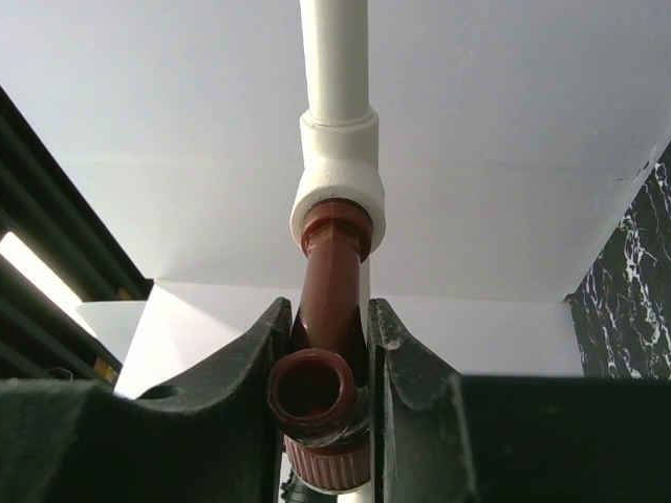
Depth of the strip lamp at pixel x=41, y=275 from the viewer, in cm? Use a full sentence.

Relative to the camera, the strip lamp at pixel x=41, y=275 sits at a depth of 241.6 centimeters.

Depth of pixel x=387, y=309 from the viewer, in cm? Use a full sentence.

Relative to the camera, pixel x=387, y=309 sits at a depth of 13.2 centimeters.

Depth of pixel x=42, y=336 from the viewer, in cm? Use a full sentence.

Relative to the camera, pixel x=42, y=336 sits at a depth of 237.7 centimeters.

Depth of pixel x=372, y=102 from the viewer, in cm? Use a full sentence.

Relative to the camera, pixel x=372, y=102 sits at a depth of 63.1 centimeters.

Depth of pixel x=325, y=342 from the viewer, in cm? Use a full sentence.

Relative to the camera, pixel x=325, y=342 sits at a depth of 12.2 centimeters.

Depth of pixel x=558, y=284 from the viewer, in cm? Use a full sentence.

Relative to the camera, pixel x=558, y=284 sits at a depth of 90.1 centimeters.

